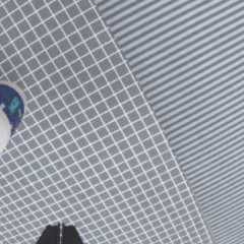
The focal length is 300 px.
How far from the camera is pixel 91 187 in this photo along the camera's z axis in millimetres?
386

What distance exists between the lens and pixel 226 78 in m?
1.007

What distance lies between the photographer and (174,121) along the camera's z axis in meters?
1.049

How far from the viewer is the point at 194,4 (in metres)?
0.905

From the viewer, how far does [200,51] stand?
37.95 inches

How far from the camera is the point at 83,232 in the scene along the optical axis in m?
0.415

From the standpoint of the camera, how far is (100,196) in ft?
1.289

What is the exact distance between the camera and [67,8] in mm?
301

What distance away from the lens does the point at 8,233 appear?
1.339ft
